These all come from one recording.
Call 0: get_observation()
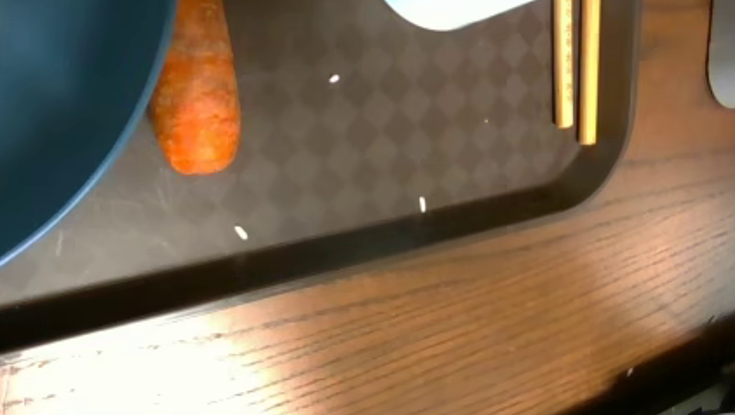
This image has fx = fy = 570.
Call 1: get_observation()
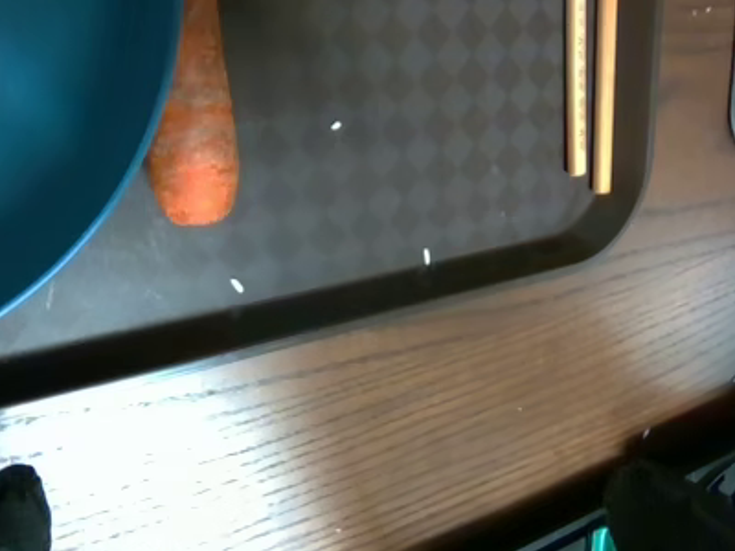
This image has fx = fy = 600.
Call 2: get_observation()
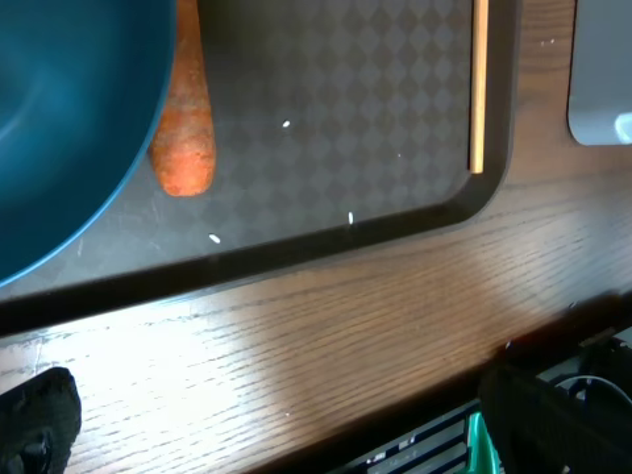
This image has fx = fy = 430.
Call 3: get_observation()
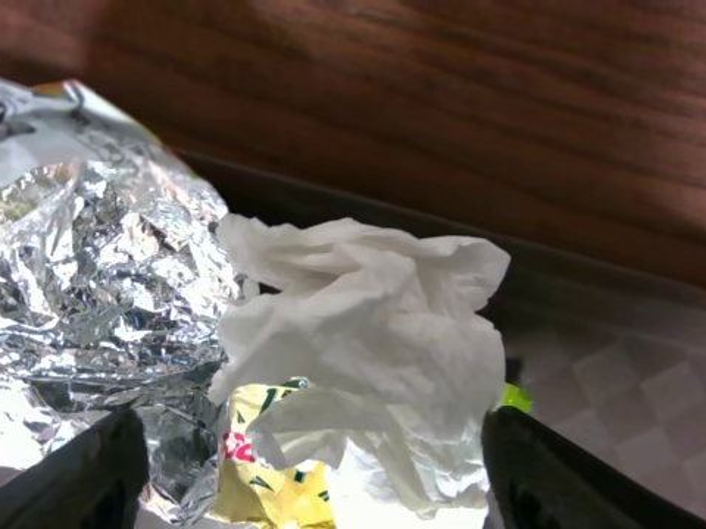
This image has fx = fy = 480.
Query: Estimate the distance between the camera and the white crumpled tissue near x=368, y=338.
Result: 8.4 centimetres
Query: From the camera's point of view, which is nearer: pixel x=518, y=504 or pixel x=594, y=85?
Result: pixel x=518, y=504
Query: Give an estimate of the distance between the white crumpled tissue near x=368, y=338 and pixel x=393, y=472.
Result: 2.9 centimetres
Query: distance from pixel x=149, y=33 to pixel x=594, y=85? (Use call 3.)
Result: 10.1 centimetres
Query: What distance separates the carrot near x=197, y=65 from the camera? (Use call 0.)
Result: 17.3 centimetres
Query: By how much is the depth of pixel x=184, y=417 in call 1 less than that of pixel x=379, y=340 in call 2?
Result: 6.8 centimetres
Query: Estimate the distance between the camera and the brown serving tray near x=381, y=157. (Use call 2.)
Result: 25.5 centimetres
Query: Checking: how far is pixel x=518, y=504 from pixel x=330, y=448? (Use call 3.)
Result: 3.5 centimetres
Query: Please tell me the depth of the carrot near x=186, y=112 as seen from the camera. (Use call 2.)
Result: 17.0 centimetres
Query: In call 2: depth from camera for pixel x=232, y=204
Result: 21.8 centimetres
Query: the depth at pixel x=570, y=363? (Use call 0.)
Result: 32.6 centimetres
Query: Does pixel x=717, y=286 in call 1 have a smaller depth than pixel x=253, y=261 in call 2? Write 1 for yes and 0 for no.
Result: 0
